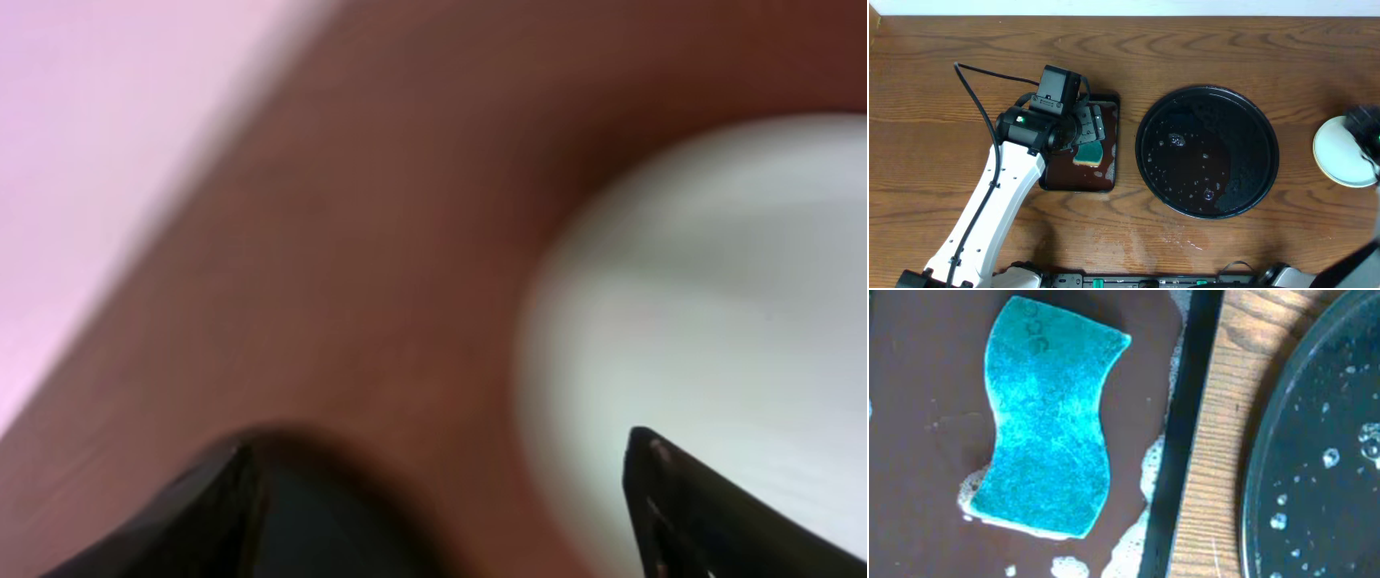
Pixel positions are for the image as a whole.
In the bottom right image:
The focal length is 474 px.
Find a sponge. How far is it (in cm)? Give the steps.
Pixel: (1045, 417)
Edges: (1030, 532), (1063, 309)
Apparent span = sqrt((1063 - 1030)^2 + (532 - 309)^2) = 225 px
Actual span: about 11.8 cm
Distance from the camera = focal length * actual span / apparent span = 474 * 11.8 / 225 = 24.9 cm
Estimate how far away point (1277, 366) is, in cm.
30.7
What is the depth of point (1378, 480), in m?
0.322
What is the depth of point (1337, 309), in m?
0.298
